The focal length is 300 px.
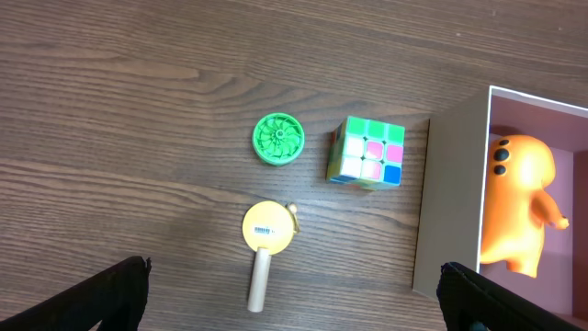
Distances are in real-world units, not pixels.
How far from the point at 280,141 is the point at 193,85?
0.371ft

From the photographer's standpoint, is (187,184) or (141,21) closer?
(187,184)

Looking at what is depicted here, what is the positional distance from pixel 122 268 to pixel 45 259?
26.5 cm

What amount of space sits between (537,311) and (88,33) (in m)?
0.402

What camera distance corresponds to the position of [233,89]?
0.320 meters

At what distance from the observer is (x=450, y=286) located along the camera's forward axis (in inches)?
3.49

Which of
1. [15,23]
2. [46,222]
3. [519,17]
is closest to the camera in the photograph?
[46,222]

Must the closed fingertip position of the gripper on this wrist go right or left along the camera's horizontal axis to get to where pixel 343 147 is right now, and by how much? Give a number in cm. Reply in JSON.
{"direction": "right", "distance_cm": 4.4}

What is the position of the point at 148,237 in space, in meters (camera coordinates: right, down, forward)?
(-0.141, 0.068, 0.284)

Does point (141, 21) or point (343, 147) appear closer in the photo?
point (343, 147)

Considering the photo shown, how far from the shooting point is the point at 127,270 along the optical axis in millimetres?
84

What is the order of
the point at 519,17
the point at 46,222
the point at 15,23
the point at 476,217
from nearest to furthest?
1. the point at 476,217
2. the point at 46,222
3. the point at 15,23
4. the point at 519,17

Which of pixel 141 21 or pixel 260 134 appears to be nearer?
pixel 260 134

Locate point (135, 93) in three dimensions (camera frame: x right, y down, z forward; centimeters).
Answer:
(-16.4, -7.5, 30.5)

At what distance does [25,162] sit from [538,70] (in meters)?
0.587

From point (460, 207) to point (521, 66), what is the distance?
24.6cm

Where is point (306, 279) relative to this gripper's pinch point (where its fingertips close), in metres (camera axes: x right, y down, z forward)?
(0.012, 0.080, 0.202)

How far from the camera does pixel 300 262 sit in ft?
0.983

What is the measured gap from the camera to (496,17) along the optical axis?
1.252ft

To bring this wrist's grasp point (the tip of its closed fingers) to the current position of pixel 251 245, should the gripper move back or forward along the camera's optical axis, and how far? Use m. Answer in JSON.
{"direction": "forward", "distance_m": 0.189}

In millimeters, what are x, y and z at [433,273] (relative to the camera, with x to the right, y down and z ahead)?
(128, 100, 276)

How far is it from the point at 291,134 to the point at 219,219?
0.362 feet

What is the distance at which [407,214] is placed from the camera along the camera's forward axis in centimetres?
32.3

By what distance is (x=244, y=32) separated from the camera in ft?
1.090

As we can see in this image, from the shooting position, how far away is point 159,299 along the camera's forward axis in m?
0.277

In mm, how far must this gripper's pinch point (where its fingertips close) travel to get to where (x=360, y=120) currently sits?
202

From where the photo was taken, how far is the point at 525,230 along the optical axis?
0.272 meters
